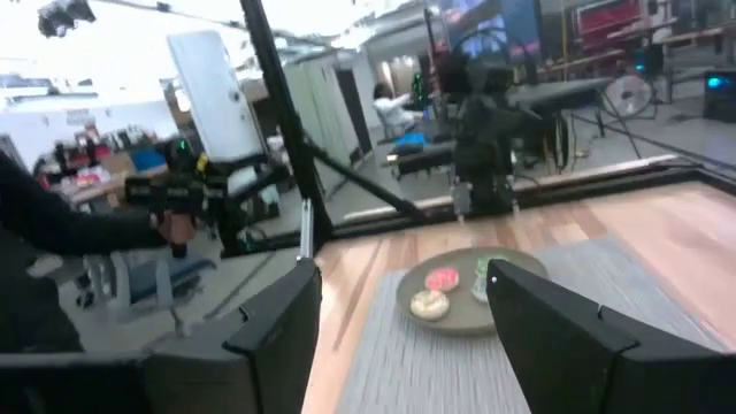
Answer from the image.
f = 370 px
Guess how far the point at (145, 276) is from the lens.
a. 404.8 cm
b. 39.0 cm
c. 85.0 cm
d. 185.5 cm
d
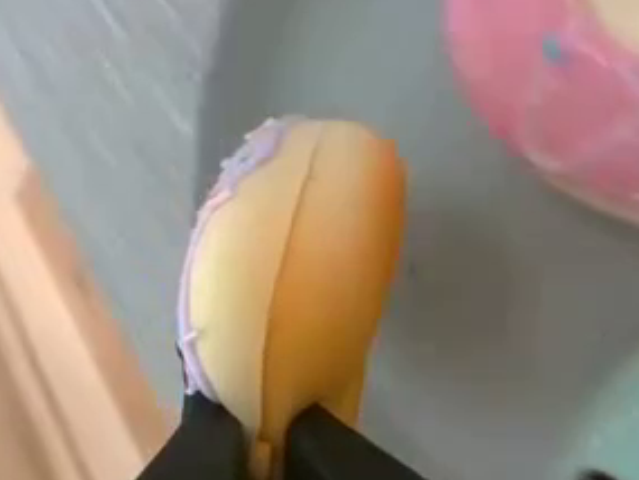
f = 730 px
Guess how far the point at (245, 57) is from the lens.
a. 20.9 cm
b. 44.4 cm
a
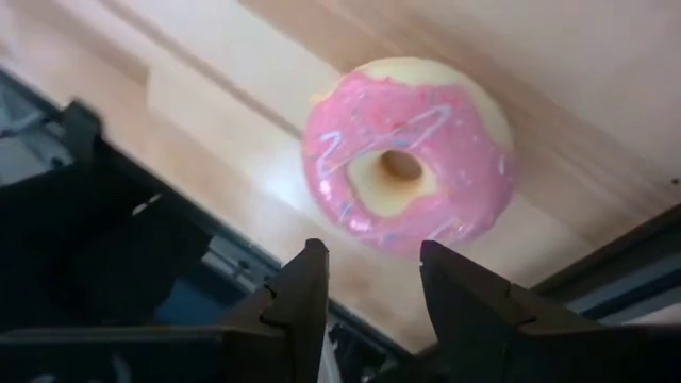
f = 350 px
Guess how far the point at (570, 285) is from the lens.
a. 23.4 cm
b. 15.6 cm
b
